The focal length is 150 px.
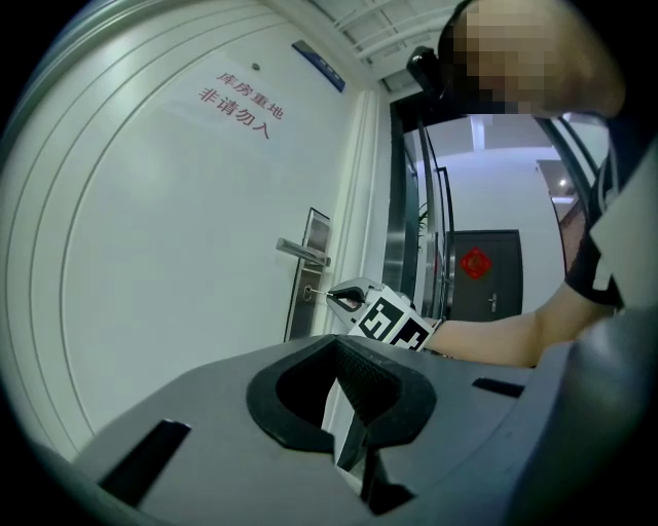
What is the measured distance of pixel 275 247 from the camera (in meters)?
0.313

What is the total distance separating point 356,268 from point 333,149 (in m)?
0.387

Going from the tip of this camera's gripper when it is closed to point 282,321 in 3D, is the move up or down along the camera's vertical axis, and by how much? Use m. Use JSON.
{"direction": "down", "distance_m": 0.080}

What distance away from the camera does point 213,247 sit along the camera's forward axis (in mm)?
226

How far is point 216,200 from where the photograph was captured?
0.732 ft

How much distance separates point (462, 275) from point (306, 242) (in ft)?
13.487

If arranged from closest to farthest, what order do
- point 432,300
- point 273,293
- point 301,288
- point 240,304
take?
point 240,304
point 273,293
point 301,288
point 432,300

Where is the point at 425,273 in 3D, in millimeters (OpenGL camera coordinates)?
(379, -49, -571)

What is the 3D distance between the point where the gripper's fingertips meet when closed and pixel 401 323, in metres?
0.084

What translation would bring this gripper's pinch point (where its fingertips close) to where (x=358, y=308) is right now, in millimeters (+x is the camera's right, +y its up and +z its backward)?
(38, -28, -147)

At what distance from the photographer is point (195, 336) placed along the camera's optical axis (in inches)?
7.86

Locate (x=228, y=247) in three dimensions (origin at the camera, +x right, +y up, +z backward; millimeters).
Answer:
(-182, 26, -246)

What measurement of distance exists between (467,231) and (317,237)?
4402 mm

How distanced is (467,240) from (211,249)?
14.979 ft

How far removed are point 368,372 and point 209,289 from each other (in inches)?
10.73

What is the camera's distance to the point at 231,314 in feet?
0.819

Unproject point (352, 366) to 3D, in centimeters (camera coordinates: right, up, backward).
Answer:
(1.3, -6.5, -8.4)

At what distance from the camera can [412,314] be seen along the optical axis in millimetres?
156

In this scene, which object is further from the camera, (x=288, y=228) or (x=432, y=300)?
(x=432, y=300)

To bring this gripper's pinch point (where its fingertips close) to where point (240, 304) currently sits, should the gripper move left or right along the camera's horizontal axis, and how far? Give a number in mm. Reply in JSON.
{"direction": "left", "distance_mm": 179}

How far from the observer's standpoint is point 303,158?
0.354 m

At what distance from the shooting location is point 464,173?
305.7 cm

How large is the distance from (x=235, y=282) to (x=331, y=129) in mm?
533

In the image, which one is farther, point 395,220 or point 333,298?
point 395,220

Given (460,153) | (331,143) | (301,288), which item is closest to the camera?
(301,288)

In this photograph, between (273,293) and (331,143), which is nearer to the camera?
(273,293)

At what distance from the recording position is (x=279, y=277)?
32.2 centimetres
